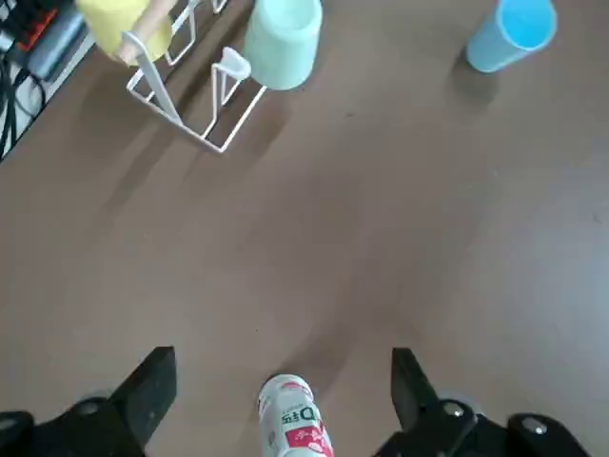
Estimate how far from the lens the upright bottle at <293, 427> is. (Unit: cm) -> Close to 33.2 cm.
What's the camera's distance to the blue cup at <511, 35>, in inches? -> About 18.5 in from the camera.
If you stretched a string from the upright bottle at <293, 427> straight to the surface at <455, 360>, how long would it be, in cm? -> Approximately 27.1 cm.
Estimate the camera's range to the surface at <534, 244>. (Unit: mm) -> Looks like 523 mm.
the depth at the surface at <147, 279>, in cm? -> Close to 43.7 cm.
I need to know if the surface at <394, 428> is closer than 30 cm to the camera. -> nope
